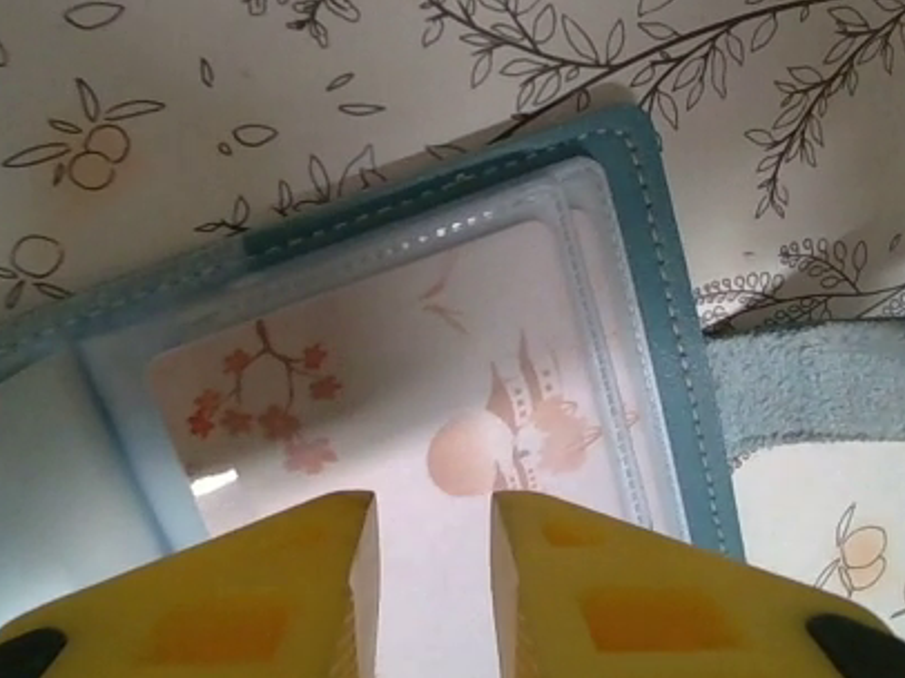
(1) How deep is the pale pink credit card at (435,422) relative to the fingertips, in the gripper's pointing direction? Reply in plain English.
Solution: The forward offset of the pale pink credit card at (435,422) from the gripper's fingertips along the approach axis is 0.022 meters.
